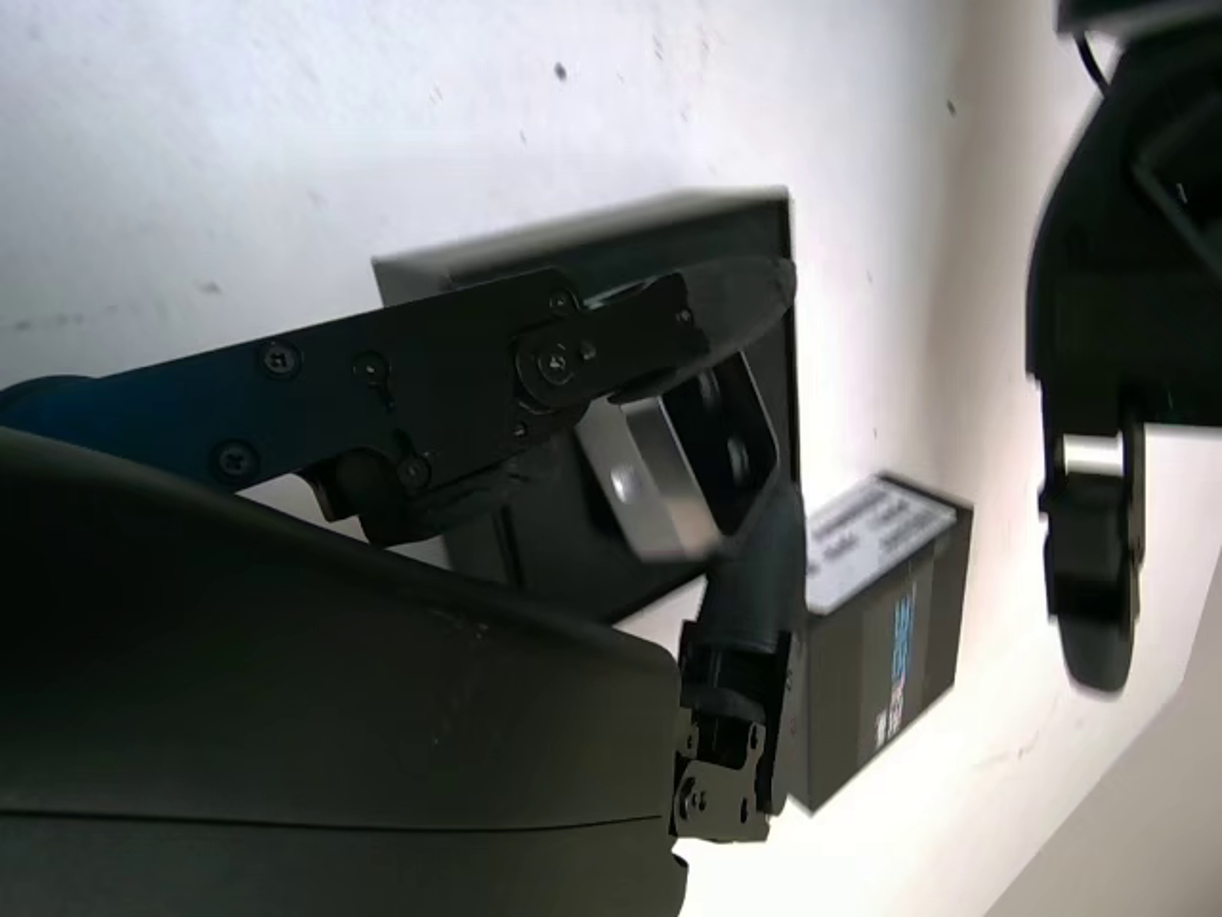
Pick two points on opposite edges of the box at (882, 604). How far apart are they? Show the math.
True size ≈ 9.5 cm
Edges: (869, 762), (893, 478)
Size in pixels = √((893 − 869)² + (762 − 478)²) = 285 px
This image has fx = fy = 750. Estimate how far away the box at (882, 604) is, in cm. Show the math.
Distance from the camera = focal length × true size / size in pixels = 750 × 9.5 / 285 = 25.0 cm
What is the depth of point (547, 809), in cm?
7.5
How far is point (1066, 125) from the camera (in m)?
0.277
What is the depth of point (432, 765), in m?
0.065
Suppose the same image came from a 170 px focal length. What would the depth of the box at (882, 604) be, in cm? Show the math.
Distance from the camera = focal length × true size / size in pixels = 170 × 9.5 / 285 = 5.7 cm
